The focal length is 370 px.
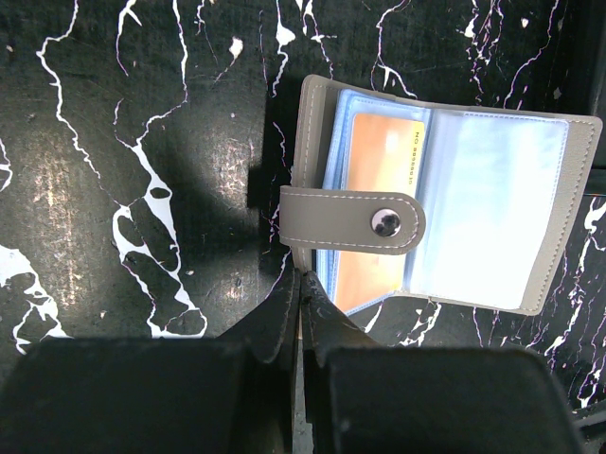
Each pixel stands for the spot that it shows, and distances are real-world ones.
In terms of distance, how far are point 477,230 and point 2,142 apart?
201 millimetres

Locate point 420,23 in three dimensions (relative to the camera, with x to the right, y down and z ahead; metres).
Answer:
(0.055, -0.097, 0.172)

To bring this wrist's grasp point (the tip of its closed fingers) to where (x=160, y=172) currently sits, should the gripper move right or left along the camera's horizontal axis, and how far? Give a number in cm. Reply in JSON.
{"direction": "left", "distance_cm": 5.6}

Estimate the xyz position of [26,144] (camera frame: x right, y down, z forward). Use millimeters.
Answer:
(-99, -31, 129)

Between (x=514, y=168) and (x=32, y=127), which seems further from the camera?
(x=514, y=168)

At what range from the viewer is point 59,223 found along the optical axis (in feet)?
0.459

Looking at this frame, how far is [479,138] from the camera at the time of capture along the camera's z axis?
0.172m

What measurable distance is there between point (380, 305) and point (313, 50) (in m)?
0.137

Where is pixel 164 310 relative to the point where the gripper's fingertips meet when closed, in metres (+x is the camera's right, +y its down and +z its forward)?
(-0.061, 0.017, 0.015)

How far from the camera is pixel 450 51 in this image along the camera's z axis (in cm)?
18.1

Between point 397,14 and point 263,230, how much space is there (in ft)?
0.380

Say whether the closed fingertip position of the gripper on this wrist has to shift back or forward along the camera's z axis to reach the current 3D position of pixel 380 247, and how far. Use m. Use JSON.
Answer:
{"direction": "back", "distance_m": 0.024}

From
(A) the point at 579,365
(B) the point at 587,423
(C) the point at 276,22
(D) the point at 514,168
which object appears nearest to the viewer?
(C) the point at 276,22

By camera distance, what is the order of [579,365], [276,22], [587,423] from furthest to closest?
[587,423]
[579,365]
[276,22]

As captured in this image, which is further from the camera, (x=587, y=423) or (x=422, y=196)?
(x=587, y=423)

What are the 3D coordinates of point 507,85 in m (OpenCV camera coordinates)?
(0.111, -0.079, 0.200)

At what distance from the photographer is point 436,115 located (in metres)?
0.175

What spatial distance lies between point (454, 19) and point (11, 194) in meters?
0.205

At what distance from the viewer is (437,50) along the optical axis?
0.586 ft

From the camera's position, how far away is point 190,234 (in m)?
0.159

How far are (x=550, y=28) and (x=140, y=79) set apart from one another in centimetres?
21.3

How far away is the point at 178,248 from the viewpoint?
159 millimetres

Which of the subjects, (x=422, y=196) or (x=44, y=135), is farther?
(x=422, y=196)

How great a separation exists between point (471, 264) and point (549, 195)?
48mm

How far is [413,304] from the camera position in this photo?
0.219 meters

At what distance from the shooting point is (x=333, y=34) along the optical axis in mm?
158

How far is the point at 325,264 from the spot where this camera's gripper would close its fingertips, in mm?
12
